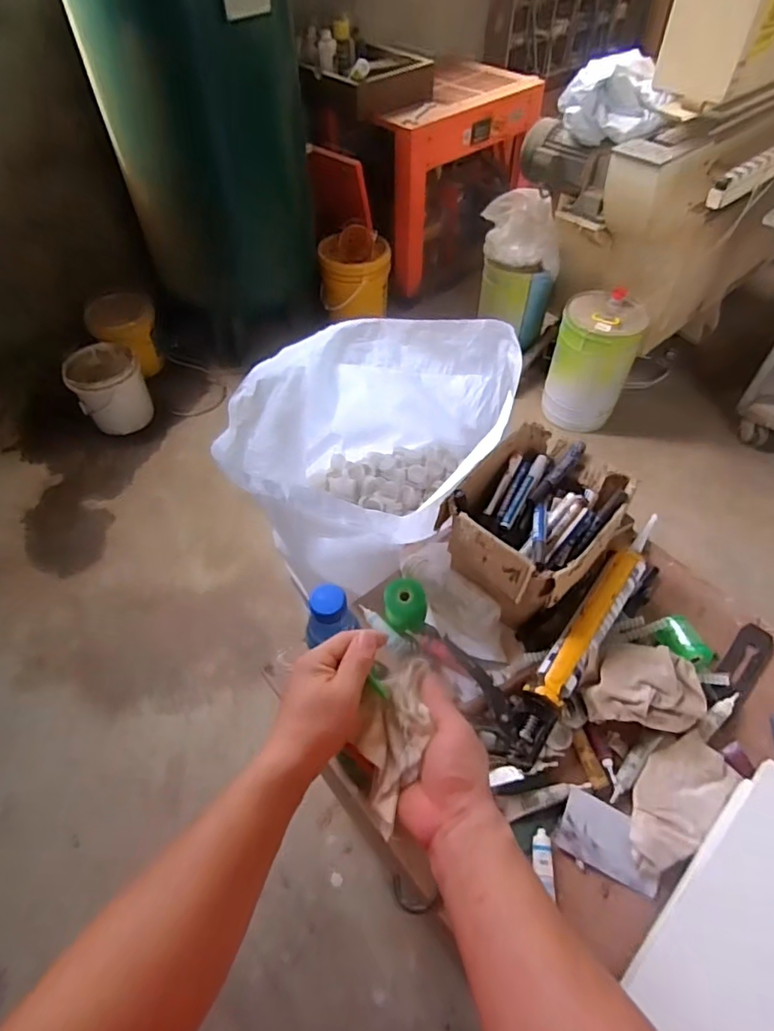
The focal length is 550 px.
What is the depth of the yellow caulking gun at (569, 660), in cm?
72.0
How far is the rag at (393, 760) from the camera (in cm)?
48.1
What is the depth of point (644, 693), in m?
0.67
